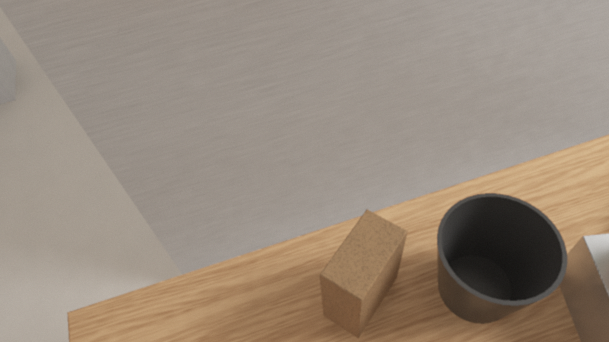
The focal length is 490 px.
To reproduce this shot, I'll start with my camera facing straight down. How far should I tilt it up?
36°
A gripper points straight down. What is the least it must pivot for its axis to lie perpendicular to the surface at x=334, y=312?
90°
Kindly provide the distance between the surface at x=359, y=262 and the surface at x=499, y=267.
5.7 inches
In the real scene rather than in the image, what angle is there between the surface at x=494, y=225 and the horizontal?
80°
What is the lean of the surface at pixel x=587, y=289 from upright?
0°
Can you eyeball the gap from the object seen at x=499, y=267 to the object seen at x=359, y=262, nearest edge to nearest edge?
0.8 inches
